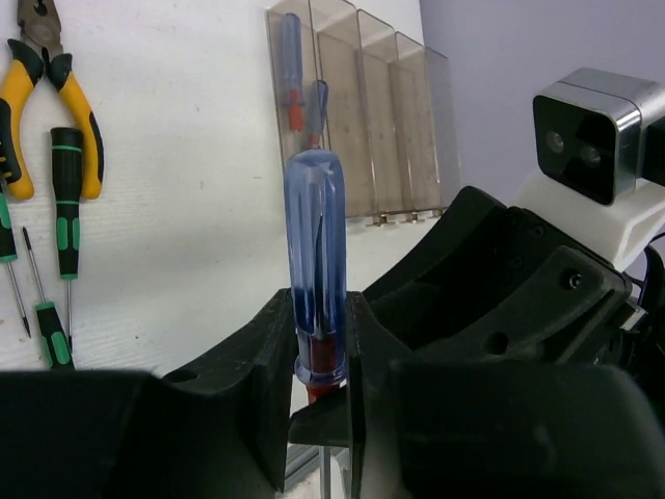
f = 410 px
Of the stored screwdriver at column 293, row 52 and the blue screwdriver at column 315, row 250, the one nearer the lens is the blue screwdriver.
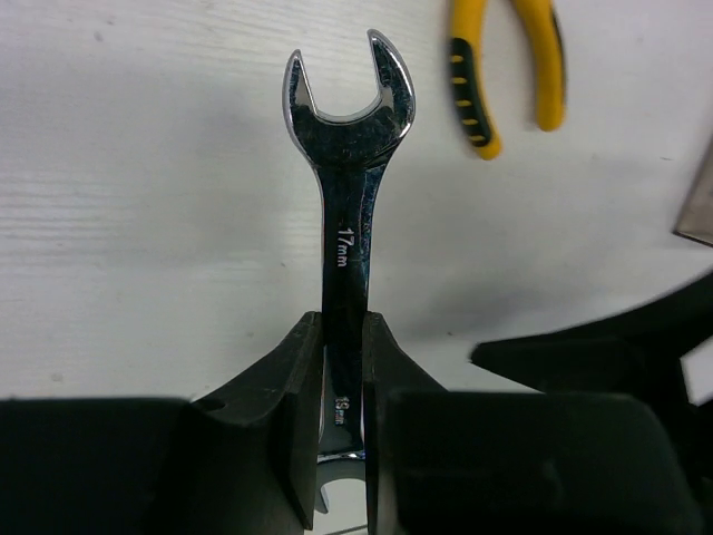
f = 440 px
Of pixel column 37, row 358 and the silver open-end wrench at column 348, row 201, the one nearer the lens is the silver open-end wrench at column 348, row 201.
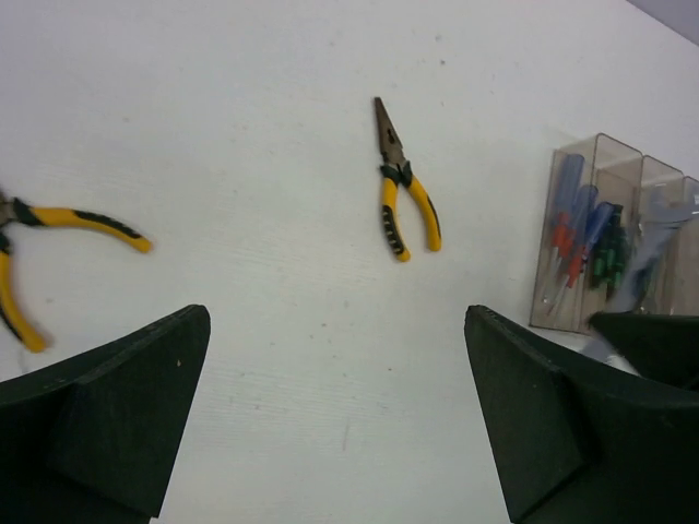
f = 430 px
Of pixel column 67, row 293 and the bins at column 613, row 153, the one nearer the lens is pixel column 67, row 293.
